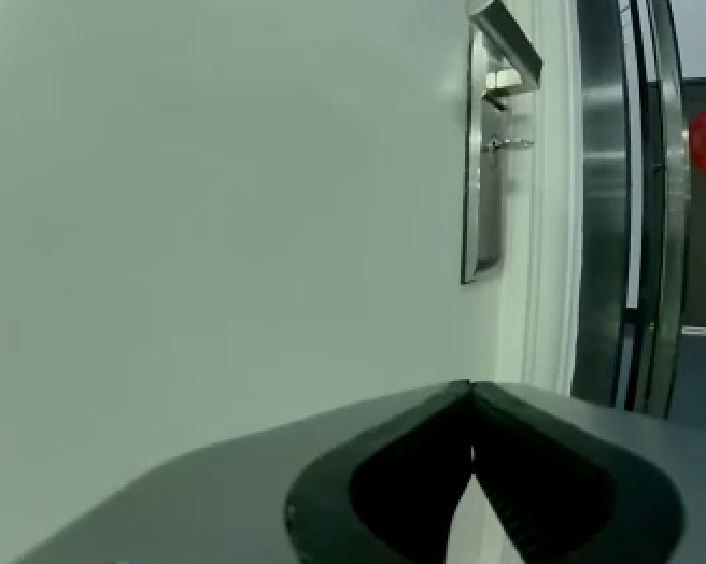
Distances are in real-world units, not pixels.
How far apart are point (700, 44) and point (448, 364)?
11.926 ft

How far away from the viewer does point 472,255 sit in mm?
283

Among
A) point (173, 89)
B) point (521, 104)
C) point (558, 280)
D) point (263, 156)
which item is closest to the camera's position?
point (173, 89)

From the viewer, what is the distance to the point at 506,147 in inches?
10.94

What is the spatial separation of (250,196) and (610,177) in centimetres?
60.3

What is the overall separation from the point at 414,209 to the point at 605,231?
471 mm

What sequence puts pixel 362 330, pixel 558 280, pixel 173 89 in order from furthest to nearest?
1. pixel 558 280
2. pixel 362 330
3. pixel 173 89

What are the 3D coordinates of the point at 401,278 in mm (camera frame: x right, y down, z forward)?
(35, -2, 242)

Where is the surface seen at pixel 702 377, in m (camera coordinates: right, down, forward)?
(2.117, 0.773, 1.310)

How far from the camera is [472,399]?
0.101m

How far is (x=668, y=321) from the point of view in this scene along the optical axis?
429mm

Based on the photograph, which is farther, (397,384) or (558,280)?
(558,280)

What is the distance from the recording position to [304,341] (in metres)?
0.199

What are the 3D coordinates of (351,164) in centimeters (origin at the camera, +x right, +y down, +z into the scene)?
(-0.3, -7.3, 20.0)

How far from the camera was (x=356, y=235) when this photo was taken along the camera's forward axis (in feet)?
0.694

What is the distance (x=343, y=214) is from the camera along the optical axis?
202 mm

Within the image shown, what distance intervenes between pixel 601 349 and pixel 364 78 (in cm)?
62.0

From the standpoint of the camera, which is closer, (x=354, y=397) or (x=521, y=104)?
(x=354, y=397)

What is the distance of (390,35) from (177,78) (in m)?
0.152

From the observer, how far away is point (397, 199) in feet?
0.749

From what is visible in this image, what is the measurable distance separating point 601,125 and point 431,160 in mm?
479

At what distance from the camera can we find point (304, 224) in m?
0.188

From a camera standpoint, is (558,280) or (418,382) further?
(558,280)
